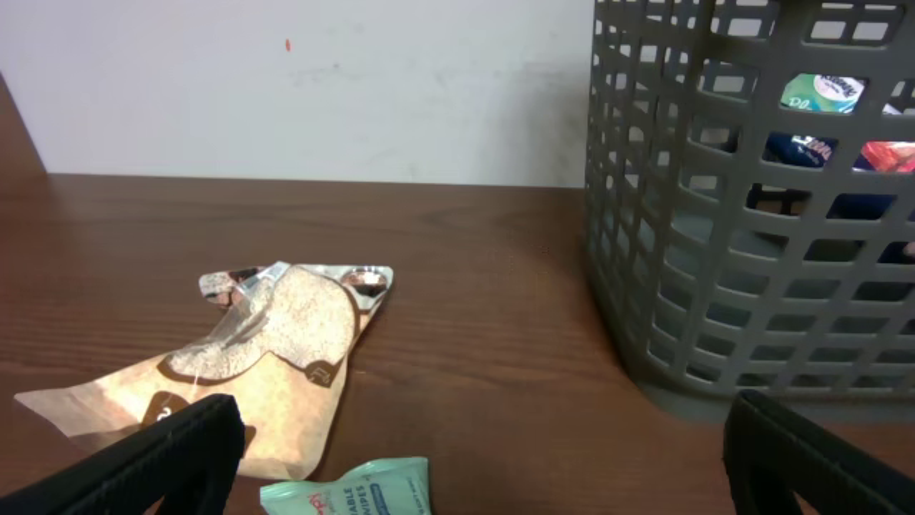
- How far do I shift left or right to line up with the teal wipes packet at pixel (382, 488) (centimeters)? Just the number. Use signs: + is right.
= -3.8
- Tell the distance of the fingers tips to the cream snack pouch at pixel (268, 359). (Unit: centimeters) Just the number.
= 25.1
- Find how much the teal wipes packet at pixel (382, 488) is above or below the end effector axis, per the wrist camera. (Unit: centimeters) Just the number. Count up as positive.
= -12.8
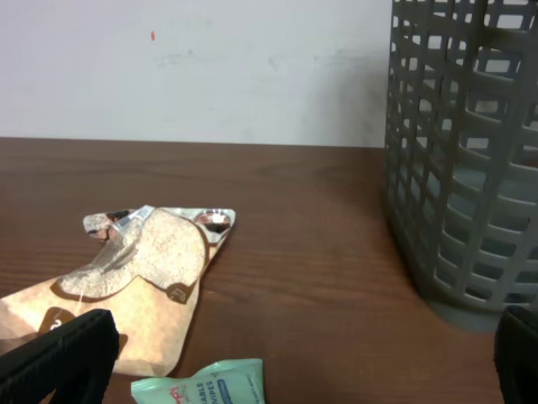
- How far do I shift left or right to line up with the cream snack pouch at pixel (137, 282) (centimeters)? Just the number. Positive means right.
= -12.9
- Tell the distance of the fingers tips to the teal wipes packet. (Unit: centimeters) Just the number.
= 15.7
